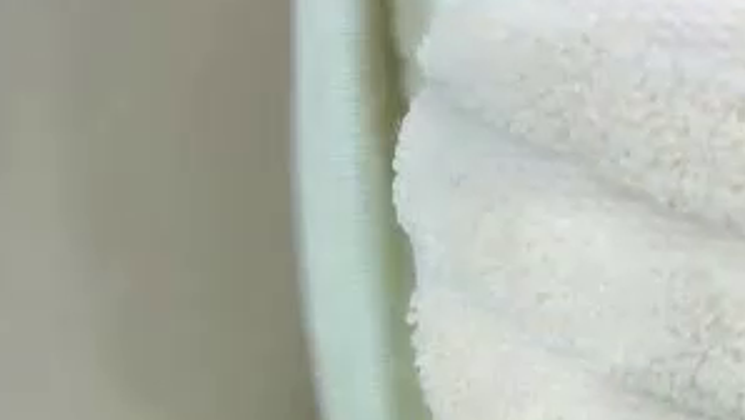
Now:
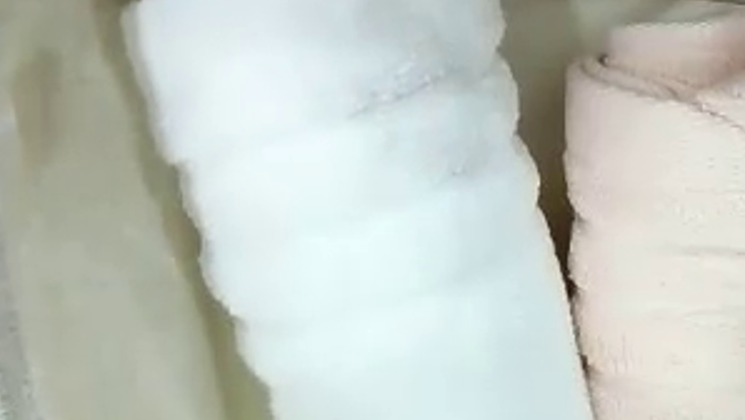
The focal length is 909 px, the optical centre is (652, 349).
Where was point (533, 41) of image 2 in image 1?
hidden
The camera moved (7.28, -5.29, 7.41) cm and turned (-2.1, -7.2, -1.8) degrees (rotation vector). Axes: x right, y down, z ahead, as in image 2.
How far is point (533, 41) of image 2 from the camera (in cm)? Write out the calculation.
Match in image 1: hidden, so can't triangulate
Depth by eye: about 23.8 cm
